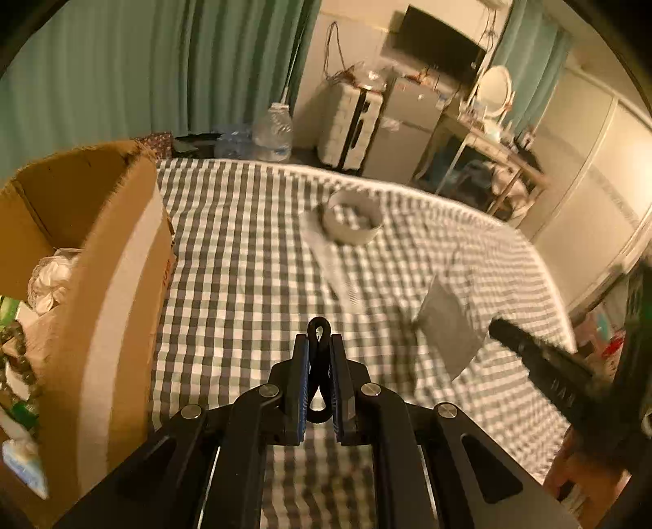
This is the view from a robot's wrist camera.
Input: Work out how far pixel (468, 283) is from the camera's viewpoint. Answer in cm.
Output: 33.5 centimeters
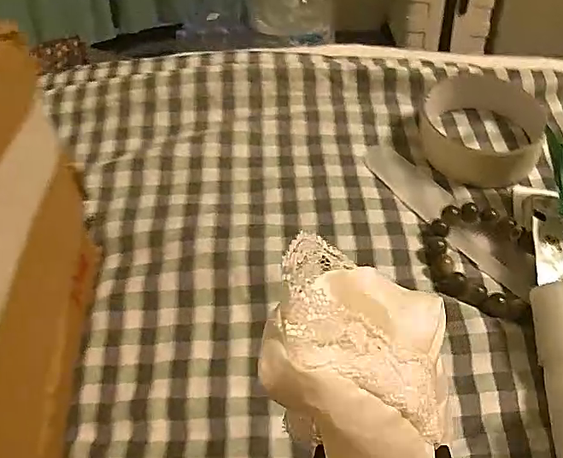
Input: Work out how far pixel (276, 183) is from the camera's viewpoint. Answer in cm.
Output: 31.4 centimeters
